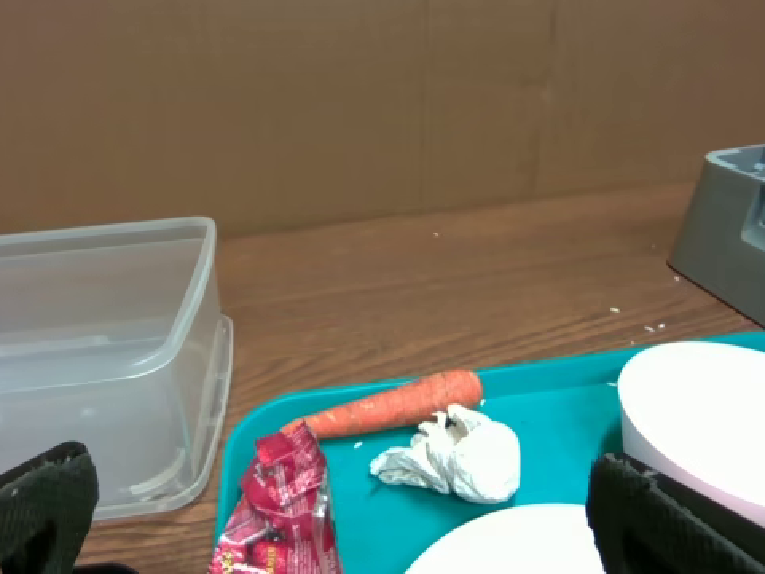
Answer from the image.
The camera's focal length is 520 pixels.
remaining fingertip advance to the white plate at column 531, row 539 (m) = 0.10
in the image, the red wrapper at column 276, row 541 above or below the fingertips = below
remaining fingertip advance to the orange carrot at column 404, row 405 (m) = 0.18
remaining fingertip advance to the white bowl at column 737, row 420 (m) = 0.13
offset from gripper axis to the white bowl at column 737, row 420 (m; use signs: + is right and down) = [0.20, 0.10]
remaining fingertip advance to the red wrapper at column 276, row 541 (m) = 0.10
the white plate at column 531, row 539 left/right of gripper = right
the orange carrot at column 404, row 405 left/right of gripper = right
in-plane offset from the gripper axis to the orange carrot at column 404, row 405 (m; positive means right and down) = [0.04, 0.13]
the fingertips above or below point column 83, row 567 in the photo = above
